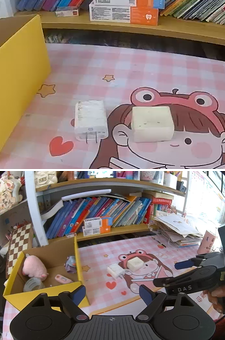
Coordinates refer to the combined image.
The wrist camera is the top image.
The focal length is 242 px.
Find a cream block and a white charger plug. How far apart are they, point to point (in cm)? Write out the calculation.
Cream block: pixel (152, 124), depth ≈ 31.0 cm
White charger plug: pixel (90, 119), depth ≈ 31.8 cm
Difference in the image plane ≈ 8.2 cm
Depth difference = 31.8 − 31.0 = 0.8 cm
Straight-line distance = √(difference in the image plane² + depth difference²) = √(8.2² + 0.8²) = 8.2 cm
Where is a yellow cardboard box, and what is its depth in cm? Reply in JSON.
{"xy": [2, 98], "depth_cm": 30.5}
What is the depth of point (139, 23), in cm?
47.9
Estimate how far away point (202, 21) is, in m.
0.49
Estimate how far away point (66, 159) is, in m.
0.31
